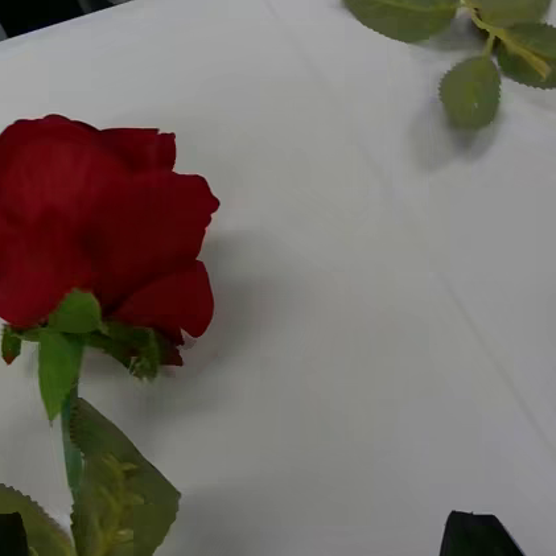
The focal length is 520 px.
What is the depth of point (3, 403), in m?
0.188
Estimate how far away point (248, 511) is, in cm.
17.2
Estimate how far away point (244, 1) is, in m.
0.266
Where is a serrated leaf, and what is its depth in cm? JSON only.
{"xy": [410, 9], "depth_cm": 24.9}
